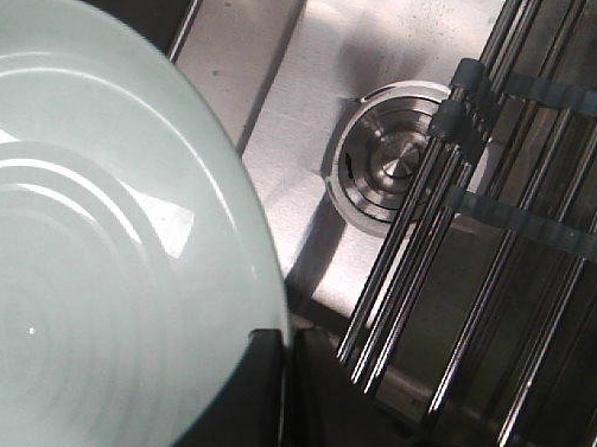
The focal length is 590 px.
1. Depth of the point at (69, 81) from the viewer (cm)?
16.0cm
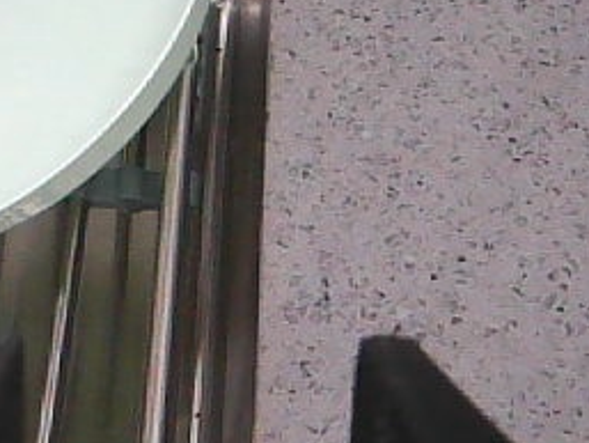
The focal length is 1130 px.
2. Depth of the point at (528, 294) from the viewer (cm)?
29.4cm
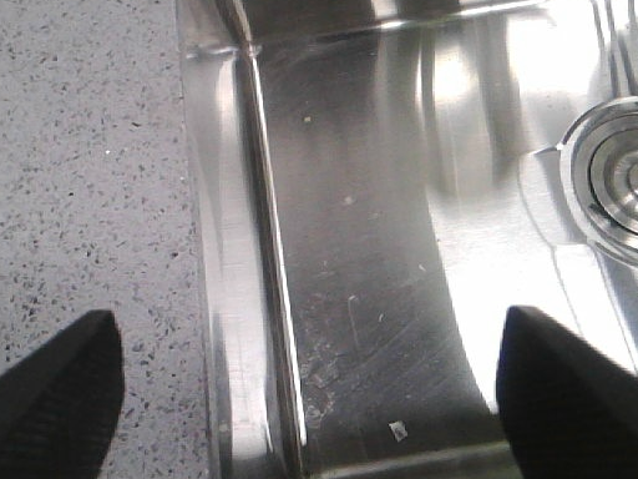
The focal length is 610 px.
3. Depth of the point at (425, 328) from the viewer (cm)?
40.5cm
